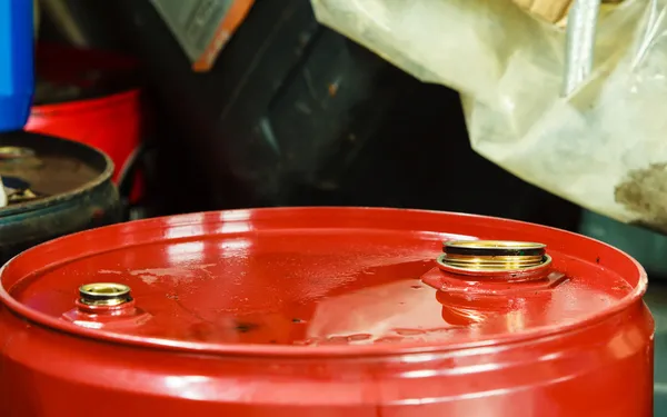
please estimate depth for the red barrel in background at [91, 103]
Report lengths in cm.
approximately 277 centimetres
